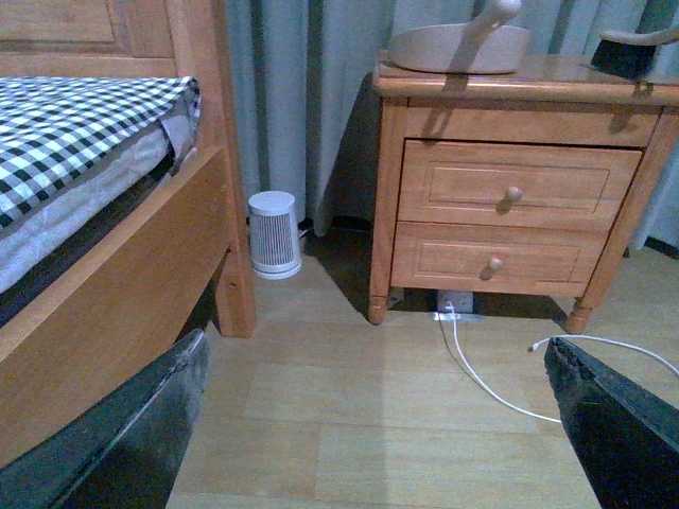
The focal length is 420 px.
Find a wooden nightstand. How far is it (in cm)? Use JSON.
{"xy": [517, 177], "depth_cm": 69.5}
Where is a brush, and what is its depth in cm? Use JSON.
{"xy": [613, 55], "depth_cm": 66.6}
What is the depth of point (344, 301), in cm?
96.9
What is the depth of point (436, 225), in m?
0.755
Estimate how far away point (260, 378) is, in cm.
77.5
